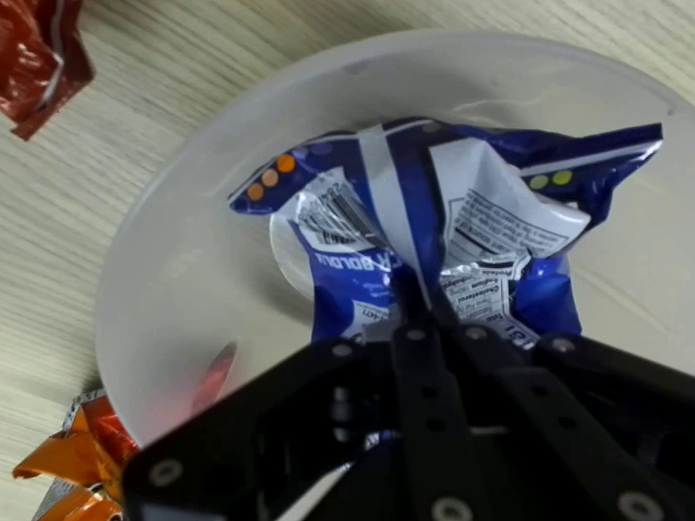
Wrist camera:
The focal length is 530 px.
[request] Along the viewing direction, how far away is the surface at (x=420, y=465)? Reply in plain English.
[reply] Approximately 3.1 in.
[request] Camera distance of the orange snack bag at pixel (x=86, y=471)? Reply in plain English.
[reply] Looks like 9.0 in.
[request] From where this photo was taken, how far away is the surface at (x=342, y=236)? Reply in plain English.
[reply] I'd say 5.9 in.
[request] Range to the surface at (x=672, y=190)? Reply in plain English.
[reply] Close to 9.5 in.
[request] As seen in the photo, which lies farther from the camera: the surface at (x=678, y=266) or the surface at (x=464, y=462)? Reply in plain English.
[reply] The surface at (x=678, y=266) is further away.
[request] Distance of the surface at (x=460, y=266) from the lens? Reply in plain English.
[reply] Close to 5.8 in.
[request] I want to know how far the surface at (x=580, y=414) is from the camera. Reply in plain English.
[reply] Depth: 3.7 in.
